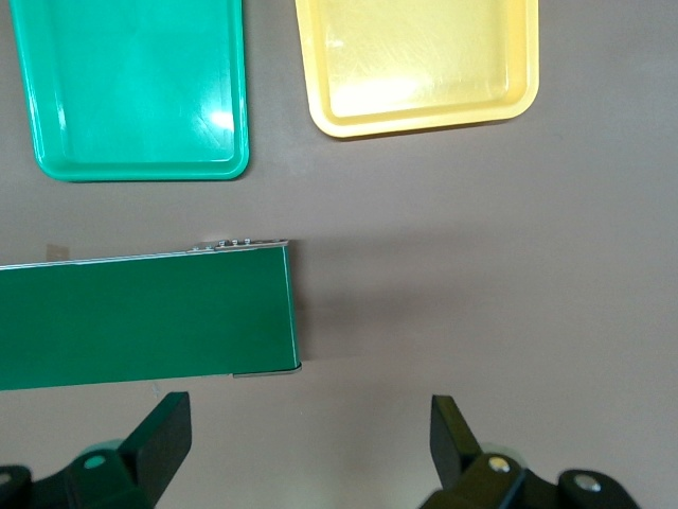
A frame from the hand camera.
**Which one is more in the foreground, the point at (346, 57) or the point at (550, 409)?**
The point at (346, 57).

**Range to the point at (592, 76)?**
~49 centimeters.

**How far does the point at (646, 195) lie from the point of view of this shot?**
~52 centimeters.

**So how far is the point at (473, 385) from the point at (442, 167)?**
~30 centimeters.

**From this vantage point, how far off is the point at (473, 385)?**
~57 centimeters.

